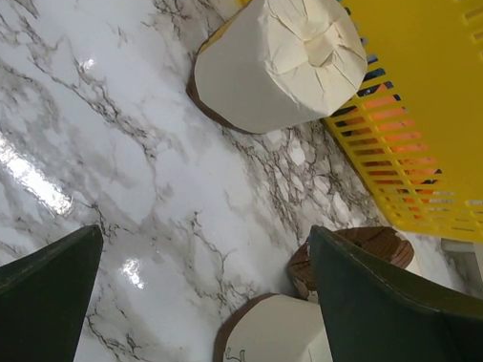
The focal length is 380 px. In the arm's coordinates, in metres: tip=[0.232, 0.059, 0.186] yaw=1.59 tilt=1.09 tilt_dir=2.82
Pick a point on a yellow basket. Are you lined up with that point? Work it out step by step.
Yellow basket: at (430, 131)
Spot straight below the gripper: (92, 235)
Offset right in the picture ≈ 0.274 m
Offset up in the picture ≈ 0.094 m
Picture right, in the arm's axes = (cos(yaw), sin(yaw)) = (cos(1.59), sin(1.59)) = (-0.019, 1.000)
Picture up, in the arm's axes = (-sin(yaw), cos(yaw)) = (-1.000, -0.019)
Move = offset right · picture right + offset up · picture up = 0.274 · (-0.019, 1.000) + 0.094 · (-1.000, -0.019) = (-0.099, 0.272) m
New position = tip + move = (0.232, 0.059) + (-0.099, 0.272) = (0.133, 0.331) m
Distance to move = √((-0.099)² + 0.272²) = 0.289 m
Lined up (within 0.02 m)? 0.289 ≥ 0.02, so no
